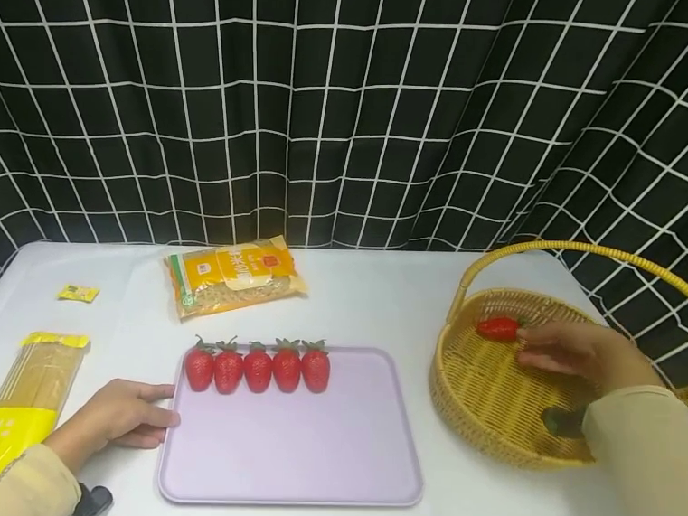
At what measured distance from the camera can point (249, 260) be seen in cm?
71.4

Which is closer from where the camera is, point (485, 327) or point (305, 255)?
point (485, 327)

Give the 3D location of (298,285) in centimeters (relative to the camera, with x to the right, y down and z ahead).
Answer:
(-7.5, 5.0, 71.4)

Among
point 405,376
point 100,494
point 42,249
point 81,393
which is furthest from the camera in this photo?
point 42,249

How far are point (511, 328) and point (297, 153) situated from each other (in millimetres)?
433

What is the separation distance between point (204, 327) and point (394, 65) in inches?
19.21

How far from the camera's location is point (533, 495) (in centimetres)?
53.4

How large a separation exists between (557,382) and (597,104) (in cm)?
43.9

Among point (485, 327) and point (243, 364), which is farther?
point (485, 327)

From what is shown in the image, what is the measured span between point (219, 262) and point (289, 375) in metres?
0.239

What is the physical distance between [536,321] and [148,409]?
562 millimetres

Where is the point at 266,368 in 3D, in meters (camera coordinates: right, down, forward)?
(-0.106, 0.167, 0.589)

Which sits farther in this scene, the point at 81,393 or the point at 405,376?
the point at 405,376

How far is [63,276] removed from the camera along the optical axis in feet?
2.178

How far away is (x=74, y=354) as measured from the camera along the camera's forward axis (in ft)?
1.824

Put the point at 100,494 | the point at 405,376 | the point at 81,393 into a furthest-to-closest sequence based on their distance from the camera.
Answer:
the point at 405,376 → the point at 81,393 → the point at 100,494

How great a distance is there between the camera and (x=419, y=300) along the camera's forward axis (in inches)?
29.26

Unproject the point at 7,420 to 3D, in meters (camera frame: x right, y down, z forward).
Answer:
(-0.399, 0.217, 0.471)

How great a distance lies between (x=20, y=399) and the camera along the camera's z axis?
1.624ft

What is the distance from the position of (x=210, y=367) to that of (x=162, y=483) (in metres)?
0.154

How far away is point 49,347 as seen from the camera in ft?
1.787

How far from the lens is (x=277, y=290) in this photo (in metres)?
0.700

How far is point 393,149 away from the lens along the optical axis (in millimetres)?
663
